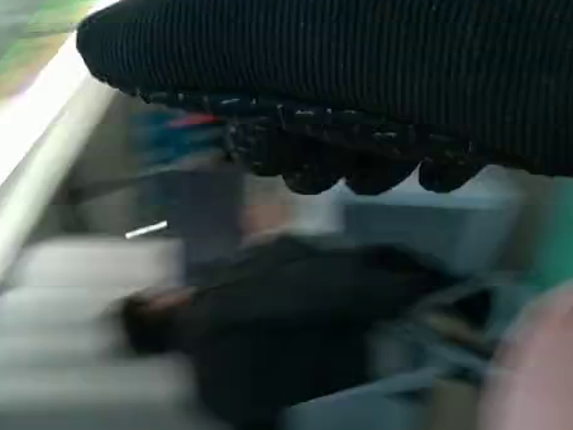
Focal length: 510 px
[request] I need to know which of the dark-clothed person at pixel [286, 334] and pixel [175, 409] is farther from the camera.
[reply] Pixel [175, 409]
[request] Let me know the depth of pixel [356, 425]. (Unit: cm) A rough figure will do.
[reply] 100 centimetres
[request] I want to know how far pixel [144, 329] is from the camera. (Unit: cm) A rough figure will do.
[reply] 114 centimetres
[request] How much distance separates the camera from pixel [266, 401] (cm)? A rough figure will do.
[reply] 88 centimetres
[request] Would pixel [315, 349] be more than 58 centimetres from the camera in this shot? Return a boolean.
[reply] True
